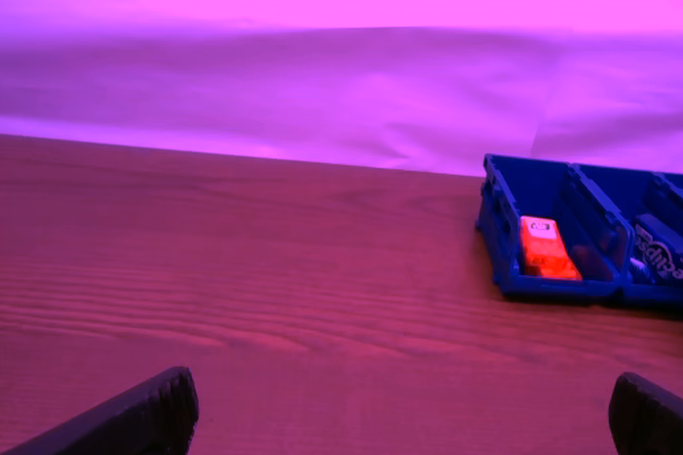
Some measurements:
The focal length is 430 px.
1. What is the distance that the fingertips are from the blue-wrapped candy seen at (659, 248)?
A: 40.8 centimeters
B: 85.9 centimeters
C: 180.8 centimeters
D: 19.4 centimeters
A: 40.8 centimeters
